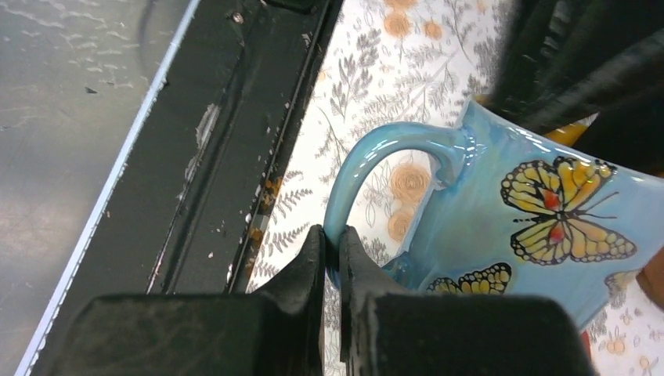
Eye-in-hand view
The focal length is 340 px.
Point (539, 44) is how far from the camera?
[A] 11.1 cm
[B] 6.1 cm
A
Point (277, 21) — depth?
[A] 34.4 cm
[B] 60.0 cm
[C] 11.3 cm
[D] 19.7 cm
A
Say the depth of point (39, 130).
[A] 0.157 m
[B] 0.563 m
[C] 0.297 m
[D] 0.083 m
C
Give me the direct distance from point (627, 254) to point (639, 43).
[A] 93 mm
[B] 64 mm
B
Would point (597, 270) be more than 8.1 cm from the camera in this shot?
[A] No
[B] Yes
B
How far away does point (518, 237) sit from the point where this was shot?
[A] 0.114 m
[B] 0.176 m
A
